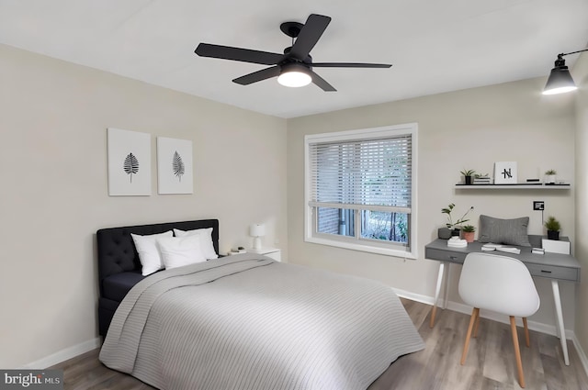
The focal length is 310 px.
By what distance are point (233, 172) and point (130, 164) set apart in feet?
4.46

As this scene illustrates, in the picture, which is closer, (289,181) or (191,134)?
(191,134)

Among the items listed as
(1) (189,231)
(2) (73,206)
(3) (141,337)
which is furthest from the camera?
(1) (189,231)

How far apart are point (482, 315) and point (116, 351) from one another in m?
3.50

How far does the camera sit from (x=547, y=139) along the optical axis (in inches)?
117

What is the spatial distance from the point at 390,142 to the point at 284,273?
7.45 ft

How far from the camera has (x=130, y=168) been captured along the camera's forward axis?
120 inches

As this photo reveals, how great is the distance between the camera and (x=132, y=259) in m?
2.94

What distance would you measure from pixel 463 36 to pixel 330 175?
268 centimetres

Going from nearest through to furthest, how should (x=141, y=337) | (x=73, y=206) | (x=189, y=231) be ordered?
1. (x=141, y=337)
2. (x=73, y=206)
3. (x=189, y=231)

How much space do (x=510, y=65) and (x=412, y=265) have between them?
2330 millimetres

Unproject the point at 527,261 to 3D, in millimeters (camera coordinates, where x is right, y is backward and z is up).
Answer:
(1908, -2543, -540)

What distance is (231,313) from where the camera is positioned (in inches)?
77.6

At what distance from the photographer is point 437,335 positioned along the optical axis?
2.93 metres

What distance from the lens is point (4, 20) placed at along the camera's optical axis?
2.01 metres

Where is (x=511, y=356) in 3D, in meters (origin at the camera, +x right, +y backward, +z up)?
(1.78, -2.56, -1.33)

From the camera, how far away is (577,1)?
1779 mm

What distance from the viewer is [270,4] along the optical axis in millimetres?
1823

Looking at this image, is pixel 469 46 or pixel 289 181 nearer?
pixel 469 46

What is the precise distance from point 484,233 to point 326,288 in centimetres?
190

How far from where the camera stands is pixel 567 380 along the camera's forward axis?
2.24 meters

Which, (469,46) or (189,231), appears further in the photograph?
(189,231)

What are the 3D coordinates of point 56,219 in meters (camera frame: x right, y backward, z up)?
(-1.96, -2.57, -0.20)
